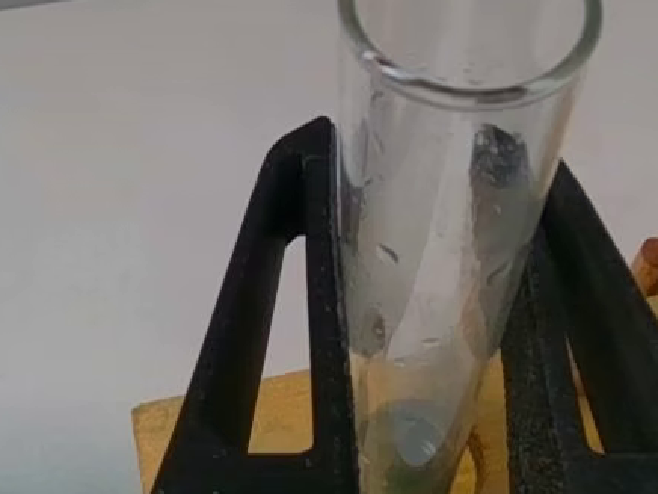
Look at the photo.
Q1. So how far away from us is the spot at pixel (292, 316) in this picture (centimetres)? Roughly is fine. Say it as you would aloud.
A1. Twenty-seven centimetres

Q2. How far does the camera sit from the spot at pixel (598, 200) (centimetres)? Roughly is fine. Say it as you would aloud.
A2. Twenty-nine centimetres

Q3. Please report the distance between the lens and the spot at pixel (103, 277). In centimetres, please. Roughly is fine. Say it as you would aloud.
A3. Twenty-eight centimetres

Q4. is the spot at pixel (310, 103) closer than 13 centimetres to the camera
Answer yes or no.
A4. No

